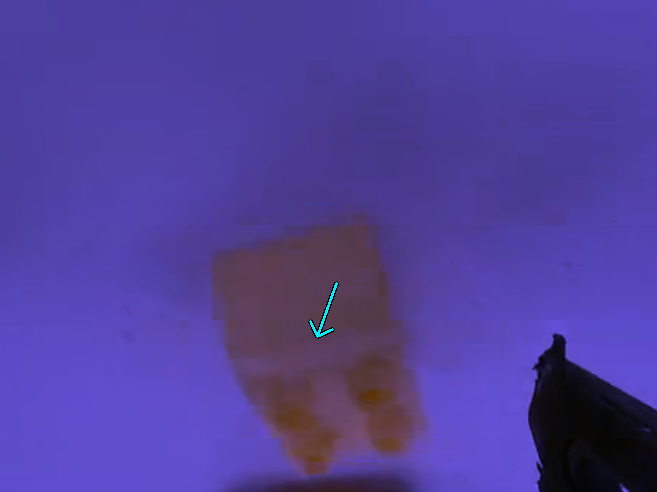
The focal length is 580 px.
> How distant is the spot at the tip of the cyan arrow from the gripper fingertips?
1.9 cm
